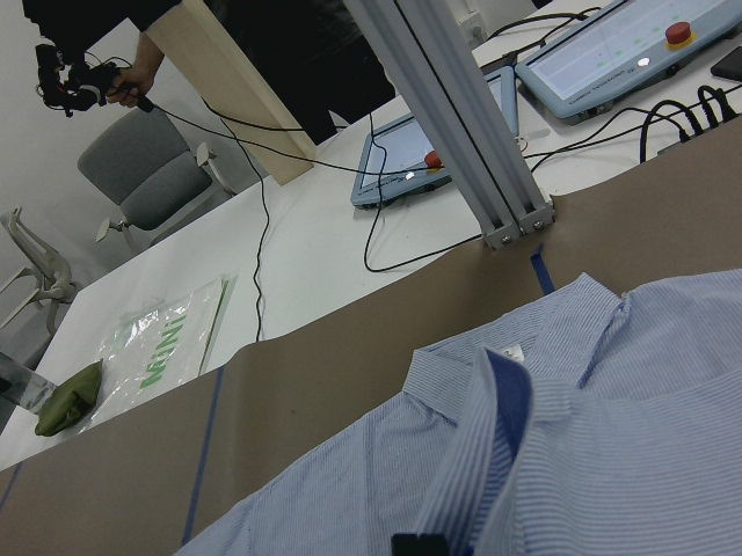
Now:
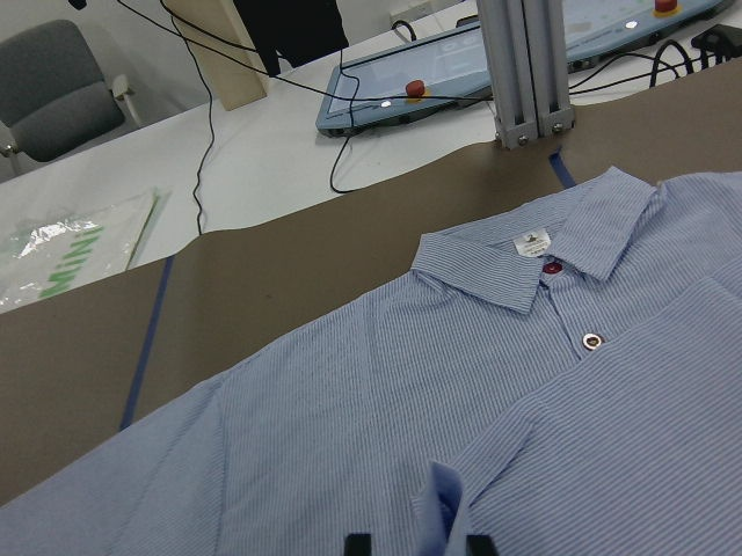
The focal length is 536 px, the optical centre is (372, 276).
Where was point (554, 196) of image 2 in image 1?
[531, 305]
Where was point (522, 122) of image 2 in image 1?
[501, 225]
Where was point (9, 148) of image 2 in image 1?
[122, 223]
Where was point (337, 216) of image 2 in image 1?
[350, 326]
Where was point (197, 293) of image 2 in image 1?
[239, 408]
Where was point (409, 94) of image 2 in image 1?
[429, 165]
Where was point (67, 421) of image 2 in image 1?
[146, 533]
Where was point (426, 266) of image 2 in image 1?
[414, 387]
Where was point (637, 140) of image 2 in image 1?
[613, 236]
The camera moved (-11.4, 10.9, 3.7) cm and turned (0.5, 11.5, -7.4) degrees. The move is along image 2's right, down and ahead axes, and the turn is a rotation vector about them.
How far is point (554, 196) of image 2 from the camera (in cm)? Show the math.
Same point in image 1: (531, 305)
Lens distortion: small
With the camera's turn undone = (531, 305) rotated by (-0.5, -11.5, 7.4) degrees = (414, 321)
Shift in x = 414 − 554 = -140 px
Pixels from centre = 414 − 372 = 42 px
Depth = (focal length × move right − pixels from centre × move ahead) / shift = (536 × (-11.4) − 42 × 3.7) / (-140) = (-6110.4 − 155.4) / (-140) = -6265.8 / (-140) = 44.8 cm
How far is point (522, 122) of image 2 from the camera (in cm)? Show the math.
Same point in image 1: (501, 225)
Lens distortion: small
With the camera's turn undone = (501, 225) rotated by (-0.5, -11.5, 7.4) degrees = (396, 241)
Shift in x = 396 − 522 = -126 px
Pixels from centre = 396 − 372 = 24 px
Depth = (focal length × move right − pixels from centre × move ahead) / shift = (536 × (-11.4) − 24 × 3.7) / (-126) = (-6110.4 − 88.8) / (-126) = -6199.2 / (-126) = 49.2 cm
